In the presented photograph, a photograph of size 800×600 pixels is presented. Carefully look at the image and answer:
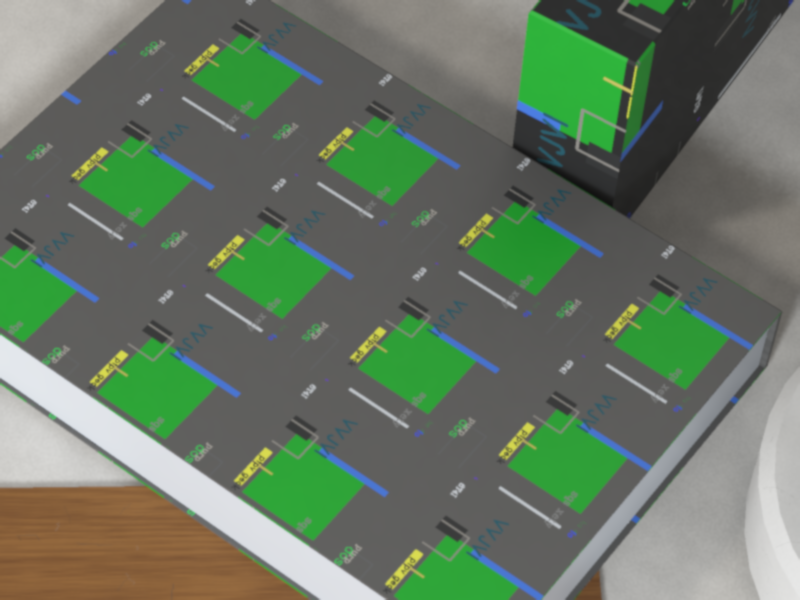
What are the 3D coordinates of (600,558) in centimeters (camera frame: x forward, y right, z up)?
(78.3, 5.8, -7.5)

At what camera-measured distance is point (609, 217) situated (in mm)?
819

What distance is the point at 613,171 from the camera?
818 millimetres

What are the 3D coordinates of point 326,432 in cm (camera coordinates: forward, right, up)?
(77.0, -2.1, -3.8)

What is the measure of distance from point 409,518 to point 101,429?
0.326ft

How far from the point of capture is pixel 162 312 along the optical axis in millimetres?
792

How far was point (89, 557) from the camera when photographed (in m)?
0.78

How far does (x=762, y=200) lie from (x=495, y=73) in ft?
0.32

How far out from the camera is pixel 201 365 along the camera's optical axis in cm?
78.2

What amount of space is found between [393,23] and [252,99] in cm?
8.2

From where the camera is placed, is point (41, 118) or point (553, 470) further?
point (41, 118)

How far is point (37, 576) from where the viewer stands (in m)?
0.77

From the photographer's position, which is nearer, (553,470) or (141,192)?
(553,470)

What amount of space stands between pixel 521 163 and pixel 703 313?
76mm

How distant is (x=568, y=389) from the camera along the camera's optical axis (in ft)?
2.57

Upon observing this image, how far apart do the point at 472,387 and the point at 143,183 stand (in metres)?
0.12

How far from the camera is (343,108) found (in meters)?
0.84

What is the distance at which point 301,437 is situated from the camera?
76.9cm

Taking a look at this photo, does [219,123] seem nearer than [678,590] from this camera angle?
No

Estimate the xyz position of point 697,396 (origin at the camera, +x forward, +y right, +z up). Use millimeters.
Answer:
(783, 86, -28)

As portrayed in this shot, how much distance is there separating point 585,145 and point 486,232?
40 millimetres
